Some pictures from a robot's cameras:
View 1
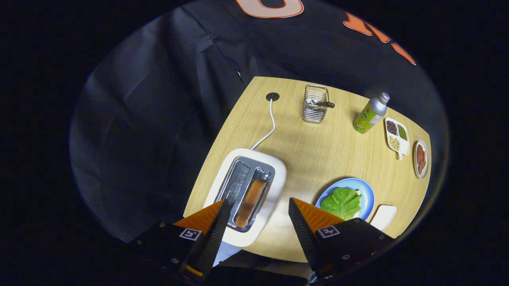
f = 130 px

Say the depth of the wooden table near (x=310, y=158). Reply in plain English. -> Roughly 14.8 inches.
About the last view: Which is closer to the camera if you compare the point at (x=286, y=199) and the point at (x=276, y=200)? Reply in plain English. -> That would be the point at (x=276, y=200).
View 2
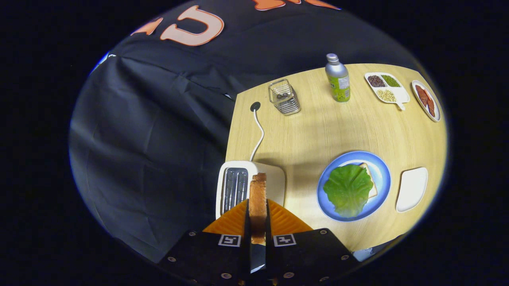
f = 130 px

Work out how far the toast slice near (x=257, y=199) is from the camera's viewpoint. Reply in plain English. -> The depth is 4.4 inches.
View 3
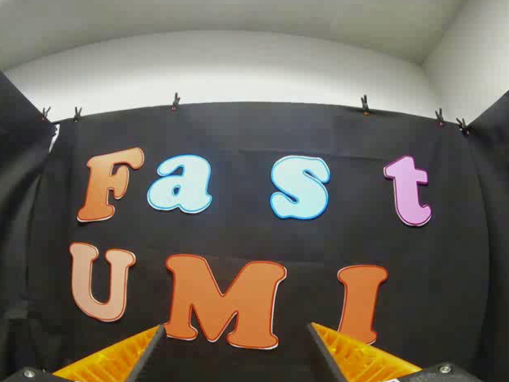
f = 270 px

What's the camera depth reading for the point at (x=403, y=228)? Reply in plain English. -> That's 28.3 inches.
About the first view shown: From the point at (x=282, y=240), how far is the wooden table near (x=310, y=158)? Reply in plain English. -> It comes to 12.2 inches.
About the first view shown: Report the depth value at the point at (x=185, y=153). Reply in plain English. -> Looks like 25.9 inches.
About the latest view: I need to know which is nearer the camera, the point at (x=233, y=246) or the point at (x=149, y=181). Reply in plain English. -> The closer one is the point at (x=233, y=246).
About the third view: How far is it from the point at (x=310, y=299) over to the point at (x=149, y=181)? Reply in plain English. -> About 26.4 inches apart.
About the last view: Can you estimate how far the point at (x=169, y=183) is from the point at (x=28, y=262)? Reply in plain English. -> The distance is about 30.0 inches.
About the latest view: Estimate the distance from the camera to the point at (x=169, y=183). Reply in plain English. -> Approximately 33.5 inches.
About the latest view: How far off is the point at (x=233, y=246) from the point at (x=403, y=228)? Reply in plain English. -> They're about 20.3 inches apart.
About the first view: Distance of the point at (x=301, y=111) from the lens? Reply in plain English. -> Around 17.5 inches.
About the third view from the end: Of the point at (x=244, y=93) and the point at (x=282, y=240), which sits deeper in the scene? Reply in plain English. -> That's the point at (x=244, y=93).
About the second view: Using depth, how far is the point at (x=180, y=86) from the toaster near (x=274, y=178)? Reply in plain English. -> Looks like 32.4 inches.
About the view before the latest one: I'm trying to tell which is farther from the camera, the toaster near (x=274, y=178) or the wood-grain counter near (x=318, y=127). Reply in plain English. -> My answer is the wood-grain counter.
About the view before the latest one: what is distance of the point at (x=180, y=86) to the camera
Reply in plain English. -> Roughly 24.7 inches from the viewpoint.
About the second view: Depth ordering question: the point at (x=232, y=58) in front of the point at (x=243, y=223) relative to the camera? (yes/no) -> No.
